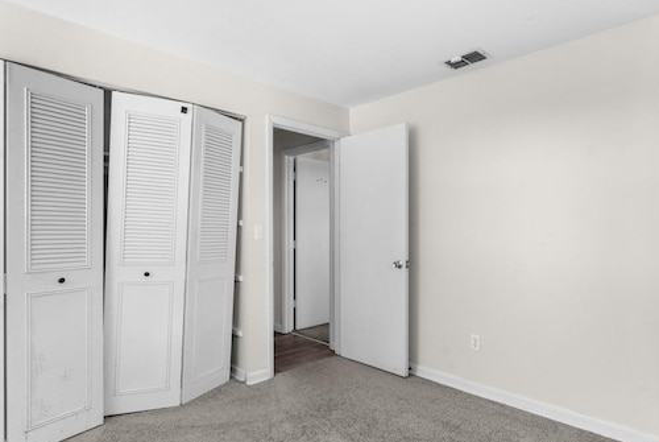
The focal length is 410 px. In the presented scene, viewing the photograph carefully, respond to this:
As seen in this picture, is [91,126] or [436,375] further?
[436,375]

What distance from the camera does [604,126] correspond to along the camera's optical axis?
2316mm

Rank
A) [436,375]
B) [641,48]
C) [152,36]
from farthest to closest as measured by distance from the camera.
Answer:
1. [436,375]
2. [152,36]
3. [641,48]

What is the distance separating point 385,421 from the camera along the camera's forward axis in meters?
2.53

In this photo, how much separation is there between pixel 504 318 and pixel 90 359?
8.69 ft

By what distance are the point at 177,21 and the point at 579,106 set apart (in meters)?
2.48

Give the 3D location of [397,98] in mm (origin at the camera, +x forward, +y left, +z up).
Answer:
(3548, -610, 1089)

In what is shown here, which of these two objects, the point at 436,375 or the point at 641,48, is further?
the point at 436,375

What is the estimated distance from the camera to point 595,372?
2349 mm

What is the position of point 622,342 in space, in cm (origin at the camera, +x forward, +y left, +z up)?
(224, -170, -70)

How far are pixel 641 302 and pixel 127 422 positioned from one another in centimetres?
311

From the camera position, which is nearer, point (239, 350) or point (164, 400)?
point (164, 400)

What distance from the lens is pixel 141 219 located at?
2714 millimetres

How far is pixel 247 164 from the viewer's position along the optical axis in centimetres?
326

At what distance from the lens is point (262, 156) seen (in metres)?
3.33

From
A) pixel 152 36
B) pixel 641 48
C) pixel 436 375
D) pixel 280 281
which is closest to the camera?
pixel 641 48

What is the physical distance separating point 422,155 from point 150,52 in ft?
6.96

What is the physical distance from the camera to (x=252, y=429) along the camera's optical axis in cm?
248

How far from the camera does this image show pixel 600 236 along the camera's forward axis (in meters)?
2.33

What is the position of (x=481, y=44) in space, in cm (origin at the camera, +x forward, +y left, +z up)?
(254, -99, 114)

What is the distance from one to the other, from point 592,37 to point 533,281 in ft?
5.16

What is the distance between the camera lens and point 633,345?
2200 mm

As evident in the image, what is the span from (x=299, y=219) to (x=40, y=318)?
2.92 meters
